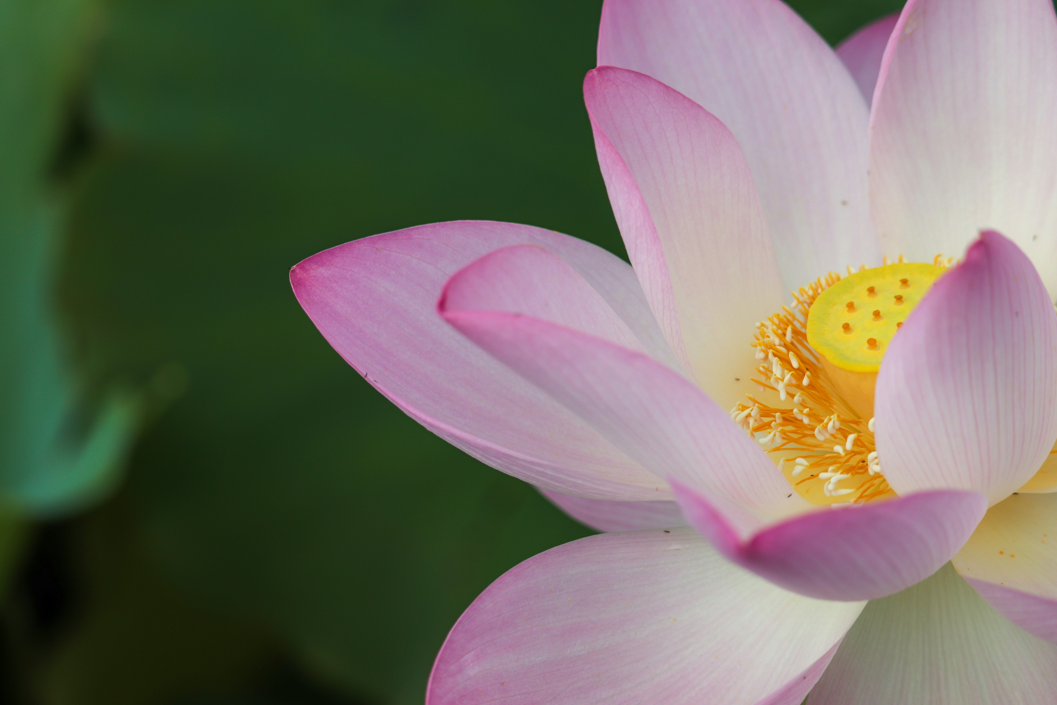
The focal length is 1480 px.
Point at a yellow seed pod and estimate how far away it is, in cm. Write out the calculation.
Position in the image: (865, 323)
Edge pixels: (833, 379), (902, 262)
Size in the image = sqrt((902 - 833)^2 + (379 - 262)^2) = 136 px
Real size ≈ 2.7 cm
Distance = focal length * real size / size in the image = 1480 * 2.7 / 136 = 29.4 cm
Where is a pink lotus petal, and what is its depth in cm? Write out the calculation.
Position in the image: (459, 371)
Edge pixels: (319, 254), (668, 491)
Size in the image = sqrt((668 - 319)^2 + (491 - 254)^2) = 422 px
Real size ≈ 7.9 cm
Distance = focal length * real size / size in the image = 1480 * 7.9 / 422 = 27.7 cm
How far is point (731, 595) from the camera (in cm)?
27.4
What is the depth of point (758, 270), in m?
0.310
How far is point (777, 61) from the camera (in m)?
0.312
